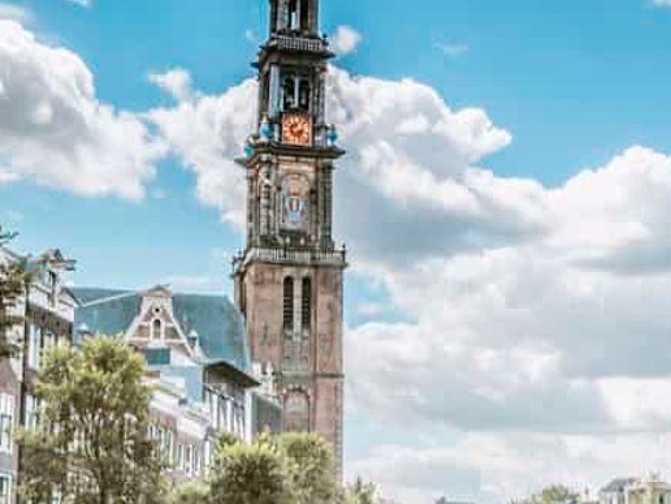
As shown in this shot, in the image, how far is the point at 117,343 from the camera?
57301 mm

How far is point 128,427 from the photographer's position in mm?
55979

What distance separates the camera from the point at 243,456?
69146mm

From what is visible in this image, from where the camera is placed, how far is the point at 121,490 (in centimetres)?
5465

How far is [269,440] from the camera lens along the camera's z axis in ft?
252

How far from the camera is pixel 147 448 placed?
56206mm

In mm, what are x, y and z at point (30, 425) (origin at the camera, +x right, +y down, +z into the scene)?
(-14397, 8144, 66455)

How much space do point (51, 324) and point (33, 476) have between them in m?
16.6

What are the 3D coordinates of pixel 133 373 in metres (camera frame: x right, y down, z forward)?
(-8.01, 4.77, 55.78)

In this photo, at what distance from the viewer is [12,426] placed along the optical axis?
64310 millimetres

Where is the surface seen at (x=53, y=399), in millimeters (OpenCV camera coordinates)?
(-10937, 5692, 54695)

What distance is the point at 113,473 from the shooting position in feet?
179

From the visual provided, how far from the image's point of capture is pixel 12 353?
123 ft
